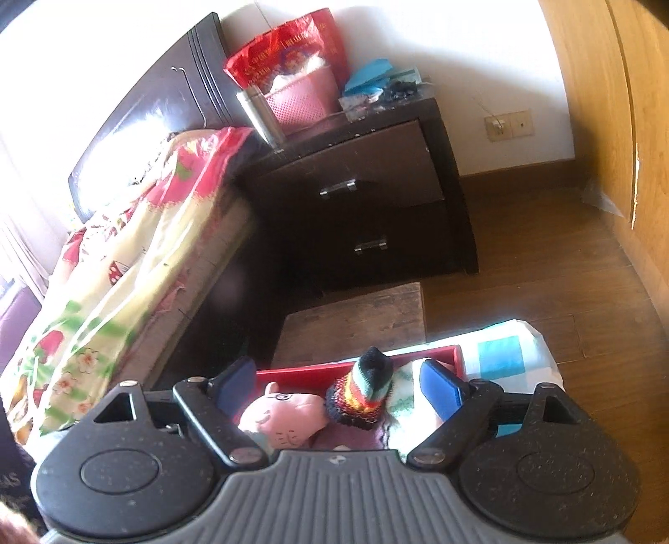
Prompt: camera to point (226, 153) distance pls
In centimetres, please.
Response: 71.7 centimetres

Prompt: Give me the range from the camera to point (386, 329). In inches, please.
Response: 18.4 inches

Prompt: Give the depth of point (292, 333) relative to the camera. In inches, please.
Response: 21.8 inches

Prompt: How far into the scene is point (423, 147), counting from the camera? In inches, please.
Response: 22.3 inches

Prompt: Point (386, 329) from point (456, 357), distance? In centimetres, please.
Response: 18.7 centimetres

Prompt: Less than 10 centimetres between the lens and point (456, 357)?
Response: no

